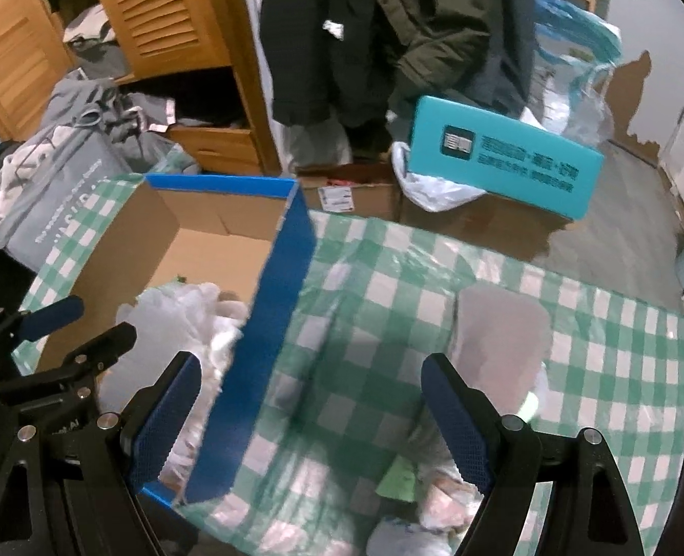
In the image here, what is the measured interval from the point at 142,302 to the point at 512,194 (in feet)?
1.83

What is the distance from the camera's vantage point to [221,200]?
34.9cm

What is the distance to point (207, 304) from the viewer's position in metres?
0.27

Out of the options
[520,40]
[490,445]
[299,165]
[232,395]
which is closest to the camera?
[490,445]

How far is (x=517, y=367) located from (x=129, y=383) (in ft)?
1.09

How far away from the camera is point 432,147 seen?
47.3 centimetres

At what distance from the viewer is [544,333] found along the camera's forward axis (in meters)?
0.27

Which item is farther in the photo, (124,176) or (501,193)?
(124,176)

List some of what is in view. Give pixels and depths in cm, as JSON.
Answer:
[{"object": "teal box", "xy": [504, 163], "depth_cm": 44.5}, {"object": "checked cloth", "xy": [376, 352], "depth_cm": 31.6}, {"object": "grey slipper", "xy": [504, 332], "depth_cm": 27.5}]

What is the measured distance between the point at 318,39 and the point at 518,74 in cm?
34.0

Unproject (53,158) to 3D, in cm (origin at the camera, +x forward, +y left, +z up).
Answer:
(39.4, 56.6, 24.0)

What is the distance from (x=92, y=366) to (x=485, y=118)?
21.35 inches

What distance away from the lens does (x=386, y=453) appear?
0.888 feet

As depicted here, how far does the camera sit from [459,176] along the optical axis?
0.49m

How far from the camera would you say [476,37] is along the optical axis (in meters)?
0.32

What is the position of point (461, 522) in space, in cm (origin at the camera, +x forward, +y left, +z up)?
(18.8, -10.4, -20.0)

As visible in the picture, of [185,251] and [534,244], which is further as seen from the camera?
[534,244]

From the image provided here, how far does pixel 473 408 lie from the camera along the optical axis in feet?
0.27
